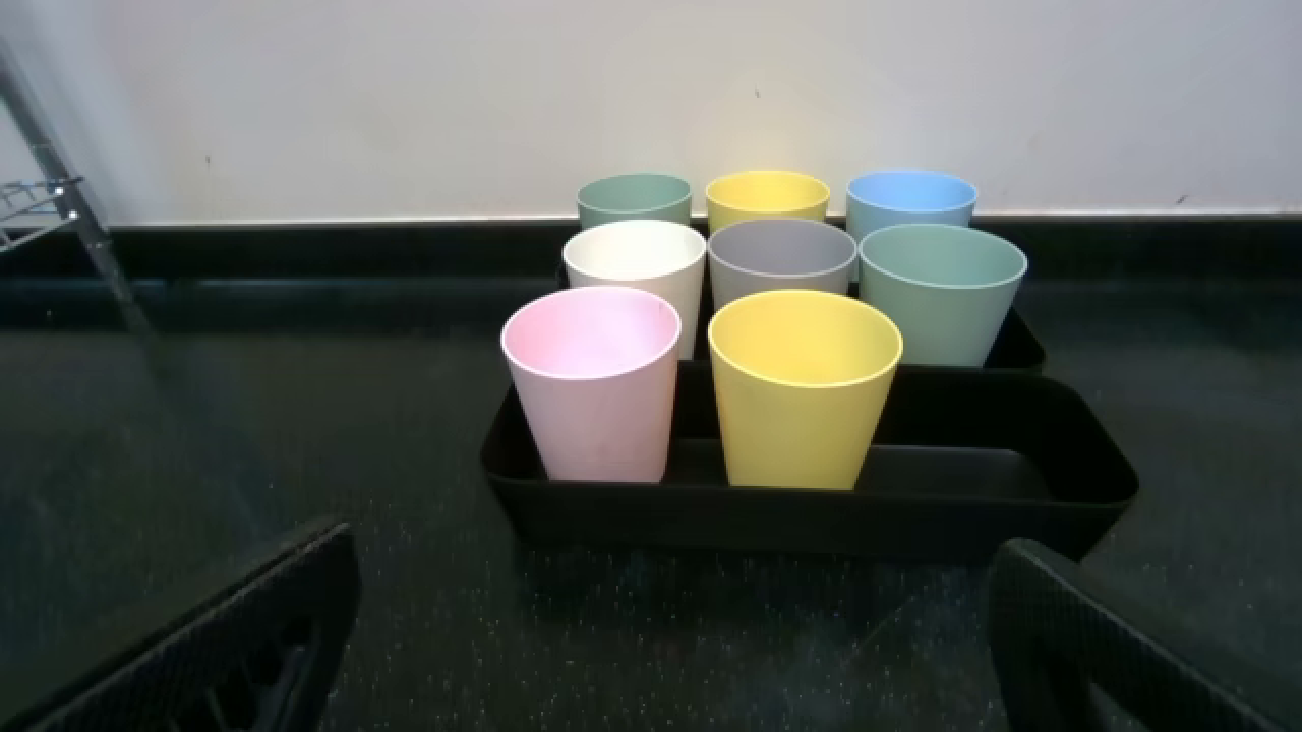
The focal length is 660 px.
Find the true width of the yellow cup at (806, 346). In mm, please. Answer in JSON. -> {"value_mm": 62}
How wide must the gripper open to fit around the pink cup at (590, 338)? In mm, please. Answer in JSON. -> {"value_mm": 64}
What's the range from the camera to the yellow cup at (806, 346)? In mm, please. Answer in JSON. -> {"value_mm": 293}
